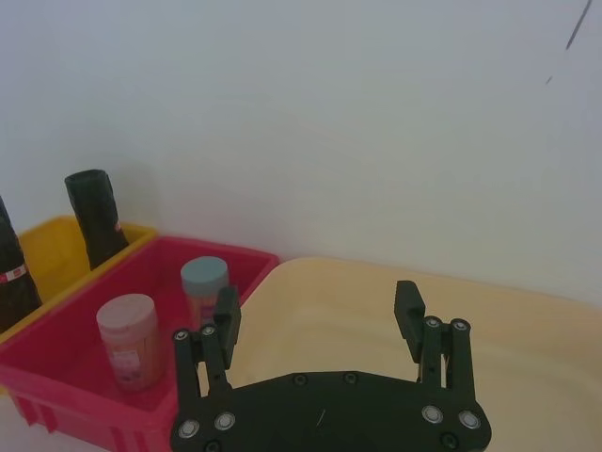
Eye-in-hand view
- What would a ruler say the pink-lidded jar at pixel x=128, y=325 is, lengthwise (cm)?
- 9.0 cm
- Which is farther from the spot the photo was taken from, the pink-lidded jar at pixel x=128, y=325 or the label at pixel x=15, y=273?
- the label
